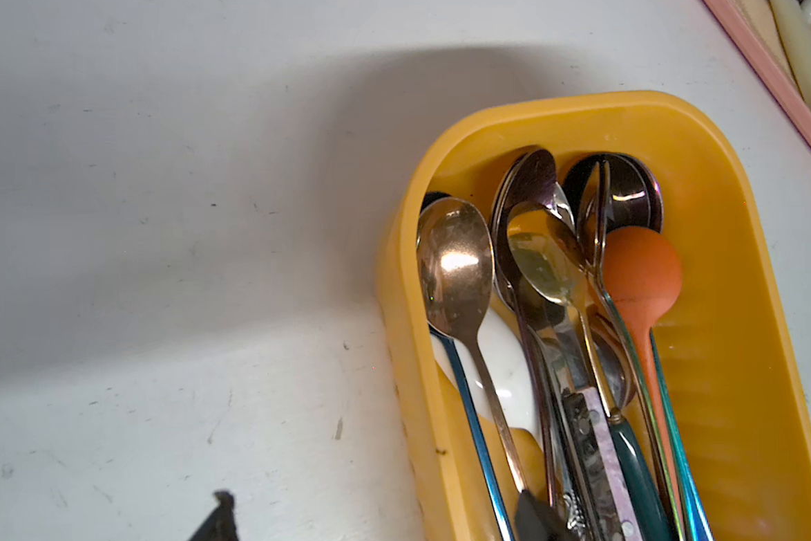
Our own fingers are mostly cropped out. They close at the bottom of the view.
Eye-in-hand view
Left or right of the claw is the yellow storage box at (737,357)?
right
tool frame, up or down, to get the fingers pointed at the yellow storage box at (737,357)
down
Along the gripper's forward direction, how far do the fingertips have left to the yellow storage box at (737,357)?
10.4 cm
